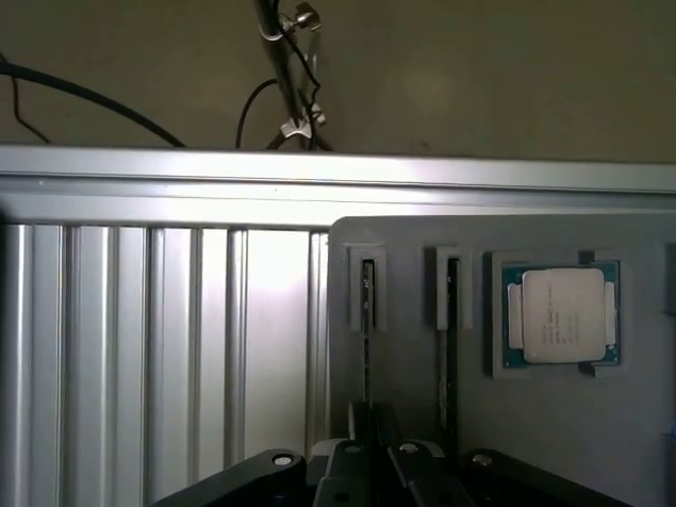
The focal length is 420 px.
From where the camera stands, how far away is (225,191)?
0.673 feet

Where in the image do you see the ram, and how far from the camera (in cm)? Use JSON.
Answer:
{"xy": [367, 311], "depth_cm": 17.7}

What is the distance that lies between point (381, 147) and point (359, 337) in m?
0.92

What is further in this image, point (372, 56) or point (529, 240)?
point (372, 56)

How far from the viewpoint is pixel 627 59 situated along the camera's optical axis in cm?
108.8

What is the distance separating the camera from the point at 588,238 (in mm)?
198

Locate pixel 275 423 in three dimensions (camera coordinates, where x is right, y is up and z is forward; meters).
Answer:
(-0.031, -0.084, 0.204)

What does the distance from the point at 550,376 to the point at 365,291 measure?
10.2 centimetres

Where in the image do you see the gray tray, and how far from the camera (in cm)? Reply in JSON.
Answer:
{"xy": [573, 425], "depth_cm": 19.9}

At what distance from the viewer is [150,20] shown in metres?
1.05

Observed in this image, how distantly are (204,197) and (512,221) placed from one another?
148 mm

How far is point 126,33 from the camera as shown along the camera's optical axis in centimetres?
104.7

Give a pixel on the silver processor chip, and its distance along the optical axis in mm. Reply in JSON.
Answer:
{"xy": [561, 315], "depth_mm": 186}

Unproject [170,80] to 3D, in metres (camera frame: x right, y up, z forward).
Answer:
(-0.418, 0.433, 1.045)

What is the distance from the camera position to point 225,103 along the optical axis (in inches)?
41.17

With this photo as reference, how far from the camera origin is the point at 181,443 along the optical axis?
0.662 ft

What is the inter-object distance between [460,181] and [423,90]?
3.128 ft

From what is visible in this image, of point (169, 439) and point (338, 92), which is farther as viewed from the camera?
point (338, 92)

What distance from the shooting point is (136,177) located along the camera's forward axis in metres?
0.20

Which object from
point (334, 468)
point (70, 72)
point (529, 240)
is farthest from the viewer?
point (70, 72)
